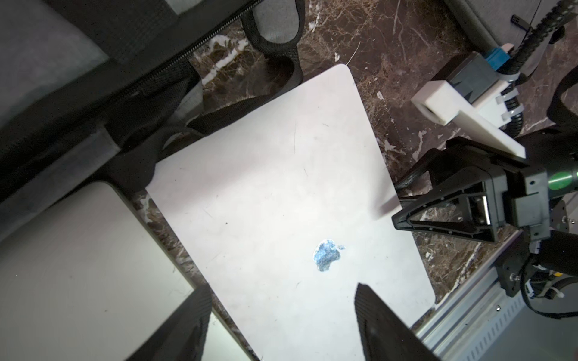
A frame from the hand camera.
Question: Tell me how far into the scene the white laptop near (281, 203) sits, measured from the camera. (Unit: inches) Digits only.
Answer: 7.5

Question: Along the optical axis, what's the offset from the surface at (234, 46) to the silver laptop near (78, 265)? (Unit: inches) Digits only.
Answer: -1.4

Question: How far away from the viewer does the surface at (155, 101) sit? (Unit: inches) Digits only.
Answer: 5.5

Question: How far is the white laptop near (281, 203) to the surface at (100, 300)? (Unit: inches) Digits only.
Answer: 6.0

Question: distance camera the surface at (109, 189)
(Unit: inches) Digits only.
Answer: 5.6

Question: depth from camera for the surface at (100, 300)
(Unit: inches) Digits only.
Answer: 5.8

